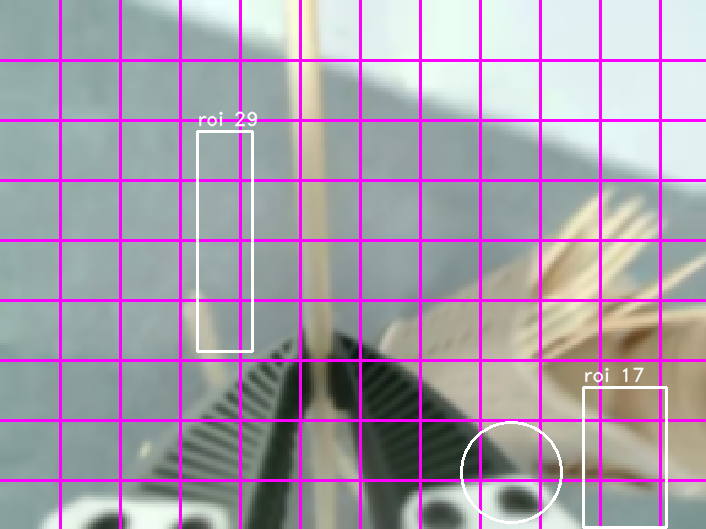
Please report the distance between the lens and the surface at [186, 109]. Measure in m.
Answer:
I'd say 0.360 m.
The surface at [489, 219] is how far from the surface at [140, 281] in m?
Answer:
0.287 m
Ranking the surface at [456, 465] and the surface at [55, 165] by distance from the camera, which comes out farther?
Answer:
Probably the surface at [55, 165].
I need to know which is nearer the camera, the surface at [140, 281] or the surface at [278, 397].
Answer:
The closer one is the surface at [278, 397].
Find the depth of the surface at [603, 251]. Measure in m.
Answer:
0.230 m.
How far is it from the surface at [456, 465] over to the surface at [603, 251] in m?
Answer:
Somewhere around 0.181 m.
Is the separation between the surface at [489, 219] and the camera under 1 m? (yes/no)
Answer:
Yes.
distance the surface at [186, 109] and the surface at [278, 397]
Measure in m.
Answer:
Roughly 0.311 m in a straight line.
